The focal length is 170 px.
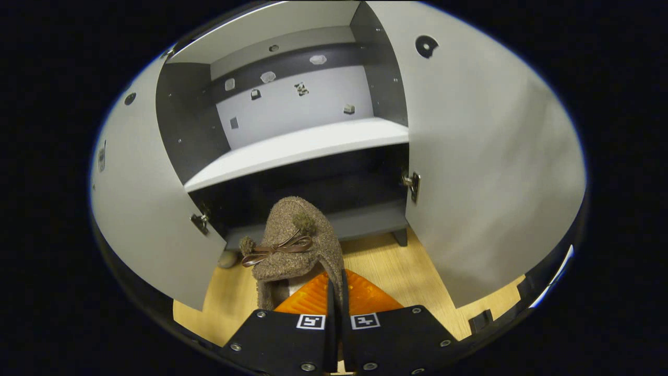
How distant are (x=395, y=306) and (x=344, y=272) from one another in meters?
0.061

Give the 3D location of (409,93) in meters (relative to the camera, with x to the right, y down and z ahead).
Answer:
(0.118, -0.175, 0.199)

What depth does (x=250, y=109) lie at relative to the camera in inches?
17.20

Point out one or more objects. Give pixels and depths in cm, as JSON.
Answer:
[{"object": "shoe cabinet", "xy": [313, 140], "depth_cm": 29.9}]

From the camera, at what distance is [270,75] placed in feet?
1.230

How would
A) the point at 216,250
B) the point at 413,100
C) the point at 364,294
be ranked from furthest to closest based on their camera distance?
the point at 216,250 → the point at 413,100 → the point at 364,294

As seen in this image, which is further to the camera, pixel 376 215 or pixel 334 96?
pixel 334 96

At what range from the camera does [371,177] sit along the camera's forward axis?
507mm

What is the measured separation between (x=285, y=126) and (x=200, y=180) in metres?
0.332

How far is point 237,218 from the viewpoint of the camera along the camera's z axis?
1.440 feet

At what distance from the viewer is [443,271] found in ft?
0.710

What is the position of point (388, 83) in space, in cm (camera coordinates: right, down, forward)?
(12.3, -28.2, 29.1)

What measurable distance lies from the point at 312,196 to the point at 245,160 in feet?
0.759

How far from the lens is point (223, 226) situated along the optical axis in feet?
1.254

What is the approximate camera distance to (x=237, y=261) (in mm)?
438

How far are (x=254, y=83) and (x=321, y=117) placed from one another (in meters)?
0.271

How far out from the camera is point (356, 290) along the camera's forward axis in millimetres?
100

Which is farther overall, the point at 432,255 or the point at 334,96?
the point at 334,96
